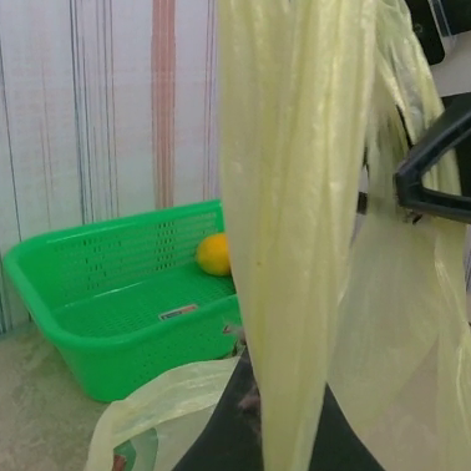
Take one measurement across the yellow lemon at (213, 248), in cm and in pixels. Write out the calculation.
Physical size ≈ 5.9 cm
Endpoints: (213, 234), (213, 274)
Size in pixels = 274 − 234 = 40 px
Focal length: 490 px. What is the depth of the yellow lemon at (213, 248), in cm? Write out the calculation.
Distance = focal length × physical size / size in pixels = 490 × 5.9 / 40 = 72.3 cm
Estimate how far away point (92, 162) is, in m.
0.65
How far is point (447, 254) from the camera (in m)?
0.23
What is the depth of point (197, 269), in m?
0.74
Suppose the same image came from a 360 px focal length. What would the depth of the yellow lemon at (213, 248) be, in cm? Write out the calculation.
Distance = focal length × physical size / size in pixels = 360 × 5.9 / 40 = 53.1 cm
